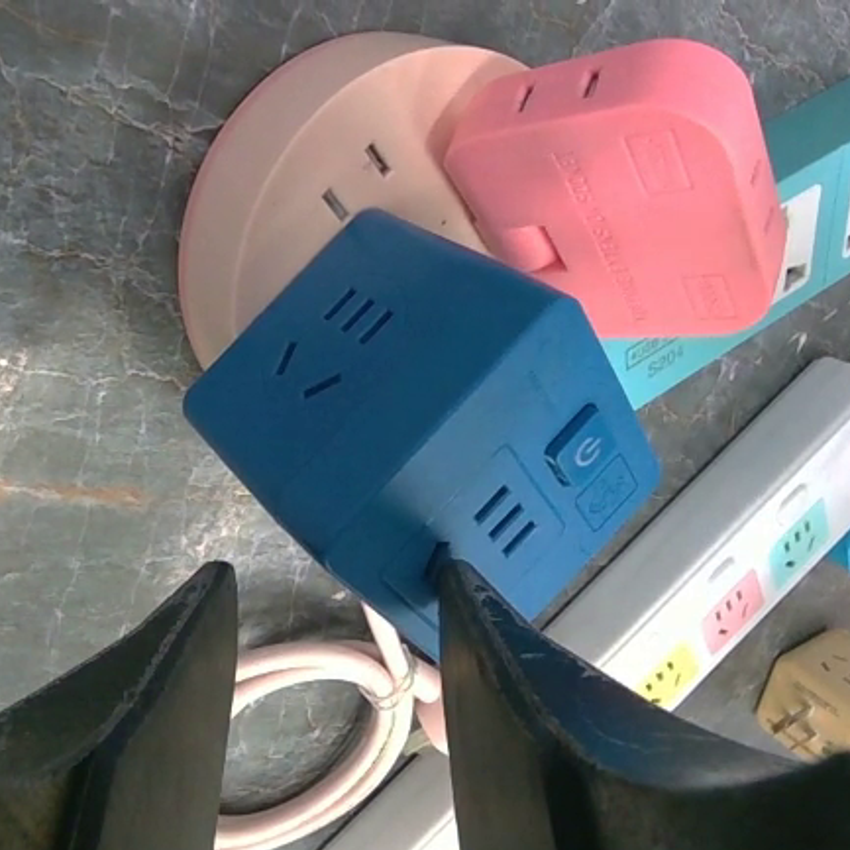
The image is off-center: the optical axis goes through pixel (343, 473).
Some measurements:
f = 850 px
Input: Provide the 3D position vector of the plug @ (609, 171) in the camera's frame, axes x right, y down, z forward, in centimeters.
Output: (4.9, -5.5, 15.5)
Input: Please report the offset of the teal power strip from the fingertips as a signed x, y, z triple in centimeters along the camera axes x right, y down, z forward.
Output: (15.3, -12.4, 10.6)
